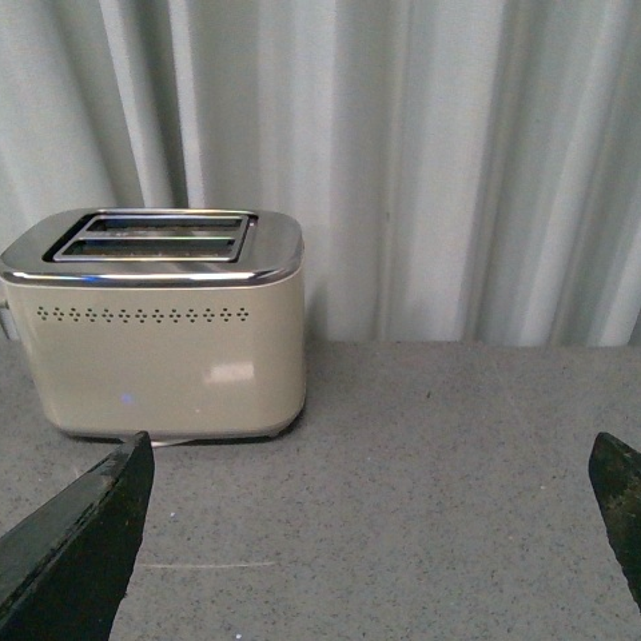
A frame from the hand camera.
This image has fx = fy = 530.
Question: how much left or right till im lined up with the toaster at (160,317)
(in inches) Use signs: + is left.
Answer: 5.2

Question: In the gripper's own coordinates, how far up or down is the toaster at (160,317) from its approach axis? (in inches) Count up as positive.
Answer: -5.3

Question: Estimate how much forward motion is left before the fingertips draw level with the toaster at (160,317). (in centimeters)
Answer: 29.2

